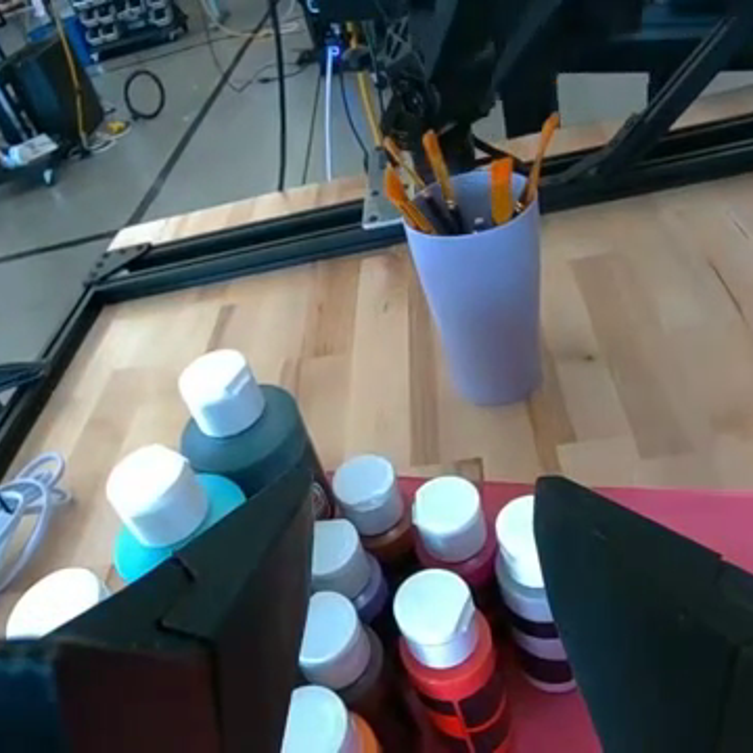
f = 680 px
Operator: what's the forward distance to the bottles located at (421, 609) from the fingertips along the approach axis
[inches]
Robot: ~3.6 in
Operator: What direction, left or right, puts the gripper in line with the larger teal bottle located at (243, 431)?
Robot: Left
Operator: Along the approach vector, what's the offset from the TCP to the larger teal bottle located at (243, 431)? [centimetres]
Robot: ~14.1 cm
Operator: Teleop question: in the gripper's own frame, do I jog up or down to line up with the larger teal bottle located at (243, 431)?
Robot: Down
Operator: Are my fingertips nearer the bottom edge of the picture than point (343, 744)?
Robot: No
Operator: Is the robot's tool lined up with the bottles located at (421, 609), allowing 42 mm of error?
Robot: No
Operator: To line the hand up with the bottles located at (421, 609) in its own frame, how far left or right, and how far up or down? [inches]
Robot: 0.4 in to the right; 3.7 in down
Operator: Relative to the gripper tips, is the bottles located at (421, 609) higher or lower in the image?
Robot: Lower
